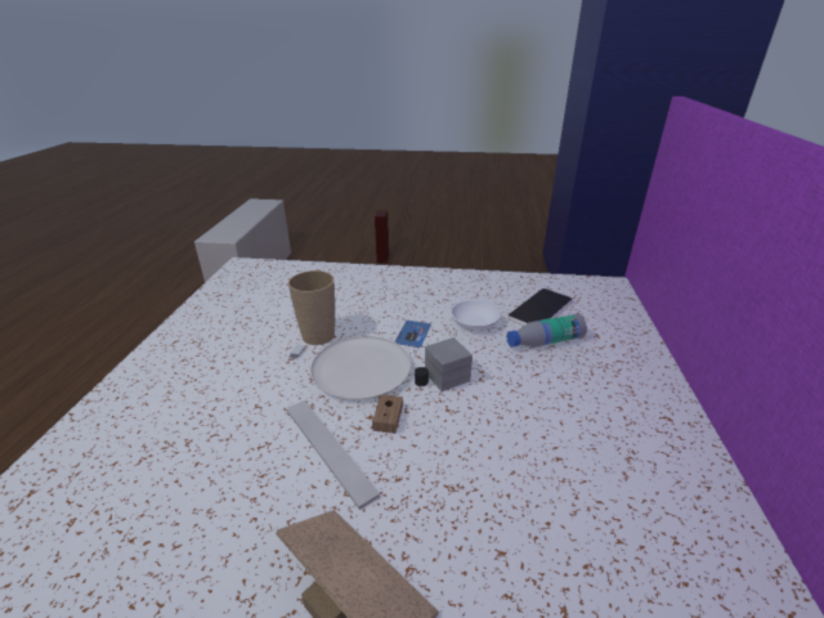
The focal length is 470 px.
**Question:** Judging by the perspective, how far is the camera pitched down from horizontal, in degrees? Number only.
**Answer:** 31

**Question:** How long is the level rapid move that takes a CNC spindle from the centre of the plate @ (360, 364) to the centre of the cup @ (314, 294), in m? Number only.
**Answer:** 0.142

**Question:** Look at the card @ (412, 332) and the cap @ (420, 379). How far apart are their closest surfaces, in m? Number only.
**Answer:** 0.087

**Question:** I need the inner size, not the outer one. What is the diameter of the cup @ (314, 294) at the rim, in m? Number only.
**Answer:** 0.078

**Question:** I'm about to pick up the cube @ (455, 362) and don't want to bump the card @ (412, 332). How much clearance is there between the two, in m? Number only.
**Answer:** 0.068

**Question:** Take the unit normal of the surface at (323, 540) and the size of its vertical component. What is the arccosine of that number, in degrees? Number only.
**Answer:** 29

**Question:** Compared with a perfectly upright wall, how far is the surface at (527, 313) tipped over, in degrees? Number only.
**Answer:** 90

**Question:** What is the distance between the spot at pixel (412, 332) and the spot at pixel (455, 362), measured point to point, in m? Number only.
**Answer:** 0.184

